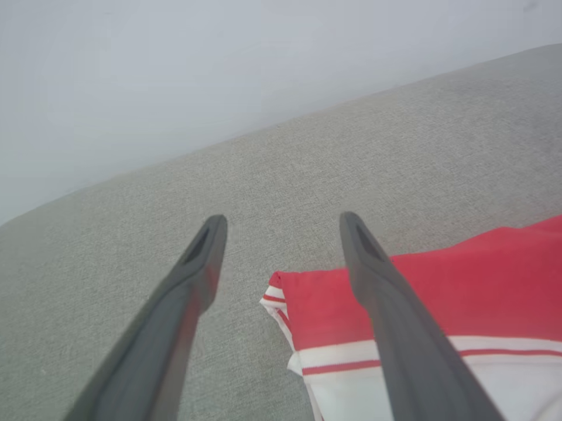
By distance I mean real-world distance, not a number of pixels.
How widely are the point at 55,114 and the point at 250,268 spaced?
0.497 meters

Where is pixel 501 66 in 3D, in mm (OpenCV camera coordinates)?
(363, -236, 430)

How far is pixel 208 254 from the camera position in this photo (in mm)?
91

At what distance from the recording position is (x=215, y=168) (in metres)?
0.381

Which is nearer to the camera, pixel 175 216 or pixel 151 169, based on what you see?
pixel 175 216

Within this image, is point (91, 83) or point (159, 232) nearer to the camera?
point (159, 232)

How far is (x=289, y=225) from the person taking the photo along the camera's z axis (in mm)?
279

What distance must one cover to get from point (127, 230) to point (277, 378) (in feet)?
0.758

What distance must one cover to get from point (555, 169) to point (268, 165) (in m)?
0.304

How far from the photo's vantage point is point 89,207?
0.382 meters

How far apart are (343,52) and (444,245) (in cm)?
47.8

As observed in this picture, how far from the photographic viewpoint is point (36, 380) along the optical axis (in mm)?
228

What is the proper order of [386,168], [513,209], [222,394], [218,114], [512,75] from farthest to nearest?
[218,114] → [512,75] → [386,168] → [513,209] → [222,394]

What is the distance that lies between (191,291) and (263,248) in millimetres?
187

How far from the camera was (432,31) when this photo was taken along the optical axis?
57.0 cm

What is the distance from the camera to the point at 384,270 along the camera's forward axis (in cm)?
7.6

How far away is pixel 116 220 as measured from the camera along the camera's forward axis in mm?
343

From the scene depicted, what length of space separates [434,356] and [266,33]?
567 millimetres

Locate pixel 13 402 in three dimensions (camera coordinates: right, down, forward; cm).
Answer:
(-20.5, 14.8, 22.0)

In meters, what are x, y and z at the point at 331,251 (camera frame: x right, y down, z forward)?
(0.045, 0.036, 0.250)

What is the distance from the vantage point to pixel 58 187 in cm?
60.0

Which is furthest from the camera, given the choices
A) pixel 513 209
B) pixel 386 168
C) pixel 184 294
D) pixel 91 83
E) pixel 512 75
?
pixel 91 83
